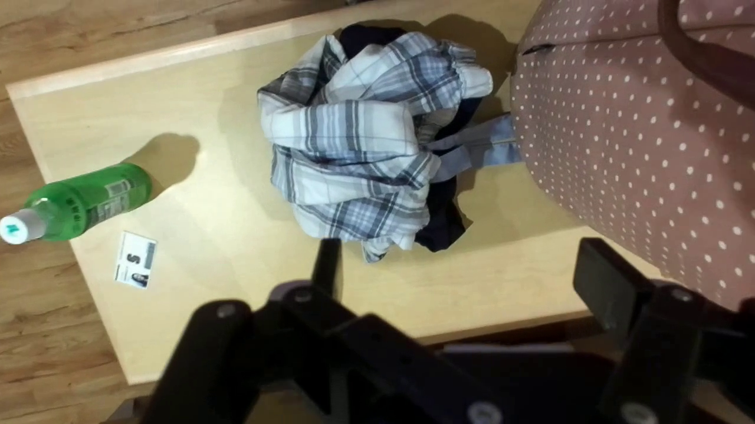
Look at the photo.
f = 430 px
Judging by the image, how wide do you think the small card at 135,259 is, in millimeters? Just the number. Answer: 52
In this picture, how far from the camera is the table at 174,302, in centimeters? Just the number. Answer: 68.4
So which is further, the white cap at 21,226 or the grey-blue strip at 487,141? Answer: grey-blue strip
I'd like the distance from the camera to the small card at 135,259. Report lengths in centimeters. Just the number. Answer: 66.5
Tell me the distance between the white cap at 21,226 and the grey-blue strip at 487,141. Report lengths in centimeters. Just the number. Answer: 54.4
